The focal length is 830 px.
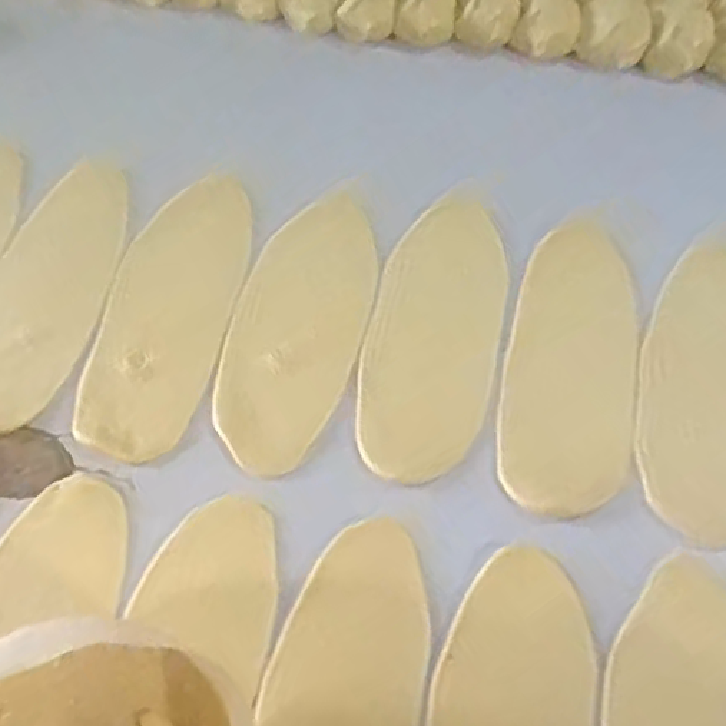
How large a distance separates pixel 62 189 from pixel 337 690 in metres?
0.425

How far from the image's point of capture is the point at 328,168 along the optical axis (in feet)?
2.344

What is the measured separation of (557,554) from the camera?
504 millimetres

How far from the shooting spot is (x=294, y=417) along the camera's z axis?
551 millimetres

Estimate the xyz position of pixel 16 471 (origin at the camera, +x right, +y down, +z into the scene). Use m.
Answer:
(-0.224, 0.070, 0.529)

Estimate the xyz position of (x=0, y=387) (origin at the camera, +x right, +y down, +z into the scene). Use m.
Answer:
(-0.246, 0.017, 0.555)

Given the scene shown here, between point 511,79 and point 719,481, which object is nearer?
point 719,481

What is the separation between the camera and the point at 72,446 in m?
0.536

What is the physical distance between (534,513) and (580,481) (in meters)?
0.038

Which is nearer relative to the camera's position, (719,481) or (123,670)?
(123,670)

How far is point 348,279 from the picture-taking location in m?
0.592

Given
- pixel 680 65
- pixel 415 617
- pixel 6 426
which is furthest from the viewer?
pixel 680 65

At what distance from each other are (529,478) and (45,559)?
30.6 centimetres

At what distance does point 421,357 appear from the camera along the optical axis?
1.874ft

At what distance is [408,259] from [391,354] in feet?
0.253

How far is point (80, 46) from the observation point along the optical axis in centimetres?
72.8

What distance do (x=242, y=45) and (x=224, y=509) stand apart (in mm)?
420

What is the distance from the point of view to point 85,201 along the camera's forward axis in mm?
628

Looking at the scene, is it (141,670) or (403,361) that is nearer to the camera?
(141,670)

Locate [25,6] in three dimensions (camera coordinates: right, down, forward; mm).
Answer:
(-308, -324, 742)

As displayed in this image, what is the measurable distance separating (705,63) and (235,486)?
51.4cm

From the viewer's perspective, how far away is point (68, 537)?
51.2 centimetres

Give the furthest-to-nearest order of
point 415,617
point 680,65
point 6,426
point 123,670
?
point 680,65 > point 6,426 > point 415,617 > point 123,670
